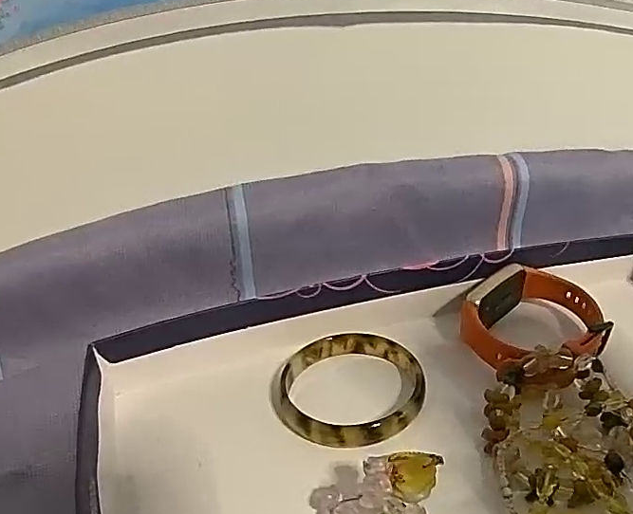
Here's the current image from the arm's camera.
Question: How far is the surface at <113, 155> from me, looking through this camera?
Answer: 313 mm

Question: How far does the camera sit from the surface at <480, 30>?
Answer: 326 mm

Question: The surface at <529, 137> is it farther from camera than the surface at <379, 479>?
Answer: Yes

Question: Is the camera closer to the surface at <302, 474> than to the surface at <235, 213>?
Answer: Yes

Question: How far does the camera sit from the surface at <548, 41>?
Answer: 337 mm

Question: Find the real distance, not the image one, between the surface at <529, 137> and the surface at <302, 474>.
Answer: 271 mm

